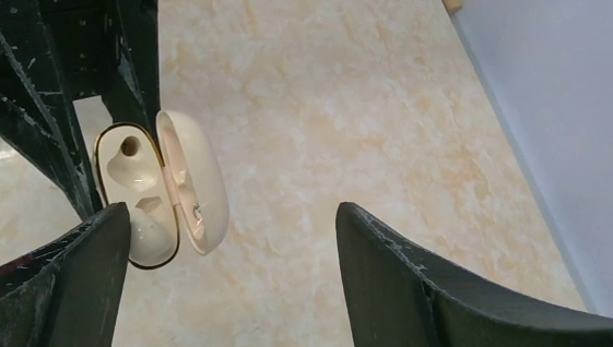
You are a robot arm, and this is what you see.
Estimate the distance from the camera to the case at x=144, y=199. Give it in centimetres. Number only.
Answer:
16.4
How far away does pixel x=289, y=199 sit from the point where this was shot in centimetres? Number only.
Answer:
56.9
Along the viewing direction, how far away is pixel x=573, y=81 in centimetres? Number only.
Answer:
65.2
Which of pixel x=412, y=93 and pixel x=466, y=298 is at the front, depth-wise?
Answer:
pixel x=466, y=298
